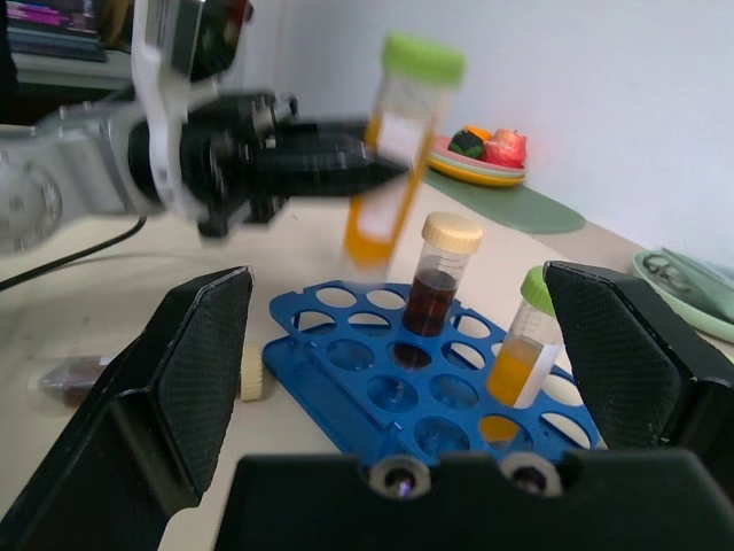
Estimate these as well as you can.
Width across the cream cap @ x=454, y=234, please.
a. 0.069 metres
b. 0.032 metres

b

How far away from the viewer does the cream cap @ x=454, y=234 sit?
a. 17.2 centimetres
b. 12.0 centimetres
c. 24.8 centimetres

c

